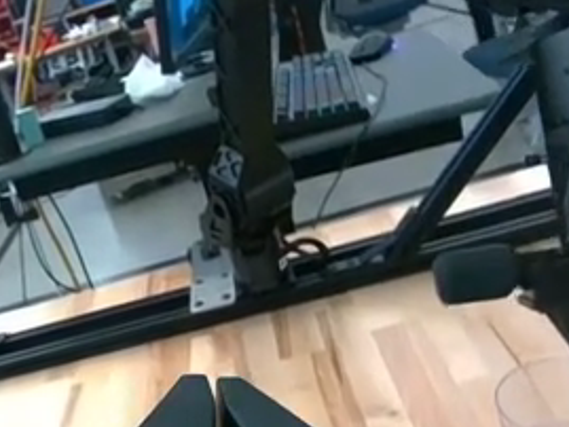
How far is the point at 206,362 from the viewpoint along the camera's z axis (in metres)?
0.67

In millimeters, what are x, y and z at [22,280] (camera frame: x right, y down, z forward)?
(-1418, 353, 3523)

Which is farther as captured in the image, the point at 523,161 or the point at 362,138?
the point at 362,138

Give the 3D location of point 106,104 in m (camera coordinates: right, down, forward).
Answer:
(-0.308, -0.189, 1.174)

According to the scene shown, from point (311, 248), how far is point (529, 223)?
0.22 metres

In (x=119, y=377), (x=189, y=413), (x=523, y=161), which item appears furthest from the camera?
(x=523, y=161)

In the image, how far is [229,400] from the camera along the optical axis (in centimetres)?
9.3

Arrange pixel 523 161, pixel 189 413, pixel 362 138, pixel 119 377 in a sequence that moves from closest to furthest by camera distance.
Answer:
pixel 189 413 → pixel 119 377 → pixel 523 161 → pixel 362 138

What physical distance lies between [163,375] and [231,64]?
0.30 m

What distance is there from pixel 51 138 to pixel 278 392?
754 mm

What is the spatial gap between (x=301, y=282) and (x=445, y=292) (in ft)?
1.18

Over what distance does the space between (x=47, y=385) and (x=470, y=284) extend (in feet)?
1.59

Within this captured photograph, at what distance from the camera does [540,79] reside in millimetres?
401

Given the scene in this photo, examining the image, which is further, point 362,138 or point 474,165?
point 362,138

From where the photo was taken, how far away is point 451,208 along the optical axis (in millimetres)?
808

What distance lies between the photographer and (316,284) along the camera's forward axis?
2.408ft

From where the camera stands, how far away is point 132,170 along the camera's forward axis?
106.5 cm

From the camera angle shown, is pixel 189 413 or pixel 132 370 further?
pixel 132 370

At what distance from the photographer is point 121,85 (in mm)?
1271

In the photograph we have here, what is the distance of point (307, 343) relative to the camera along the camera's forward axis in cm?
65.9

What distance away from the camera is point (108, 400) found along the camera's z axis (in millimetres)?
639

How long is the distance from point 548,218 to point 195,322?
37.1 centimetres

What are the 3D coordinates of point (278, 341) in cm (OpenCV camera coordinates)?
(-0.8, 12.6, 67.4)
